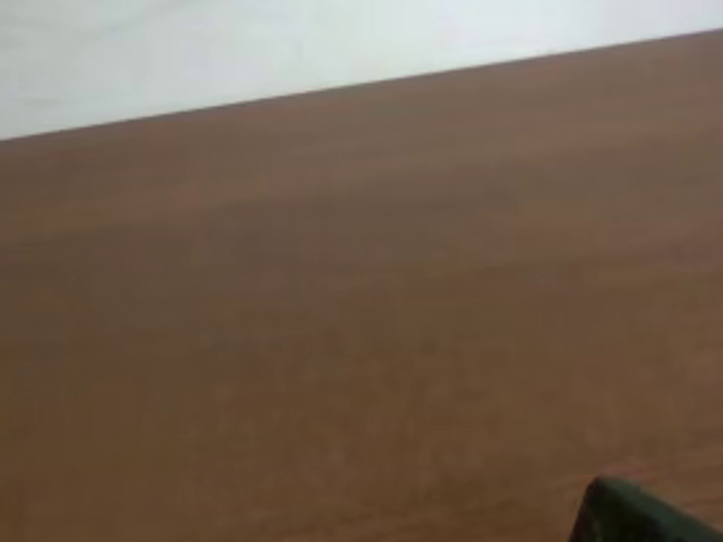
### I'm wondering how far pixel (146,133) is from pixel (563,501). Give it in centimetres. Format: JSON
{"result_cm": 38.7}

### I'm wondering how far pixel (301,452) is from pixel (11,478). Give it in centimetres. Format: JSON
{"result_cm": 11.6}

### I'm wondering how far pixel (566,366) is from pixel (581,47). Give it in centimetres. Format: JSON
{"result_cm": 37.5}

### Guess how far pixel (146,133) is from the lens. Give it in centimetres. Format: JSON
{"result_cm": 58.3}

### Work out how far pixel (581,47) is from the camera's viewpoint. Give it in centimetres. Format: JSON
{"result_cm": 68.0}

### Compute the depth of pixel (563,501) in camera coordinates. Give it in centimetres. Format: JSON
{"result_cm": 32.0}

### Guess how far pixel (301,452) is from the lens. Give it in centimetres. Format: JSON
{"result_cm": 33.6}

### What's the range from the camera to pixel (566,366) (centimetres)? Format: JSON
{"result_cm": 38.1}

